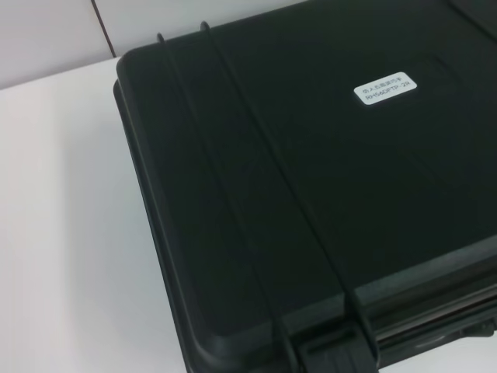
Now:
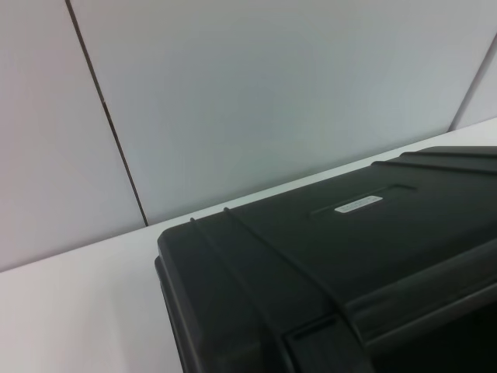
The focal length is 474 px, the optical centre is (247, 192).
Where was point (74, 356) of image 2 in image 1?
[28, 193]
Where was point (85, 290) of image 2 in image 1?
[40, 122]
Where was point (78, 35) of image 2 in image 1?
out of view
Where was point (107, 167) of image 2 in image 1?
out of view
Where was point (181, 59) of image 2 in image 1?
out of view
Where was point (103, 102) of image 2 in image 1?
out of view
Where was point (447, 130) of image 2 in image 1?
out of view
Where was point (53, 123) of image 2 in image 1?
out of view
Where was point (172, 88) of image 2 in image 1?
out of view
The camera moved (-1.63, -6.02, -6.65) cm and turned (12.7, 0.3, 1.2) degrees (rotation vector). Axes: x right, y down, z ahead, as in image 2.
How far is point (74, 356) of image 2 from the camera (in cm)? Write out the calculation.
Match in image 1: (28, 193)
Lens distortion: small
With the camera's turn undone = (28, 193) rotated by (-12.7, -0.3, -1.2) degrees = (20, 305)
Parallax in x = 20 − 74 = -54 px
Pixels from centre = 20 − 247 = -227 px
Depth = (focal length × move right − pixels from centre × move ahead) / parallax = (474 × (-1.63) − (-227) × (-6.65)) / (-54) = (-772.62 − 1509.55) / (-54) = -2282.17 / (-54) = 42.3 cm
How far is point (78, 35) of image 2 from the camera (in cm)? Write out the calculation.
Match in image 1: out of view, so can't triangulate
Depth ≈ 34.7 cm
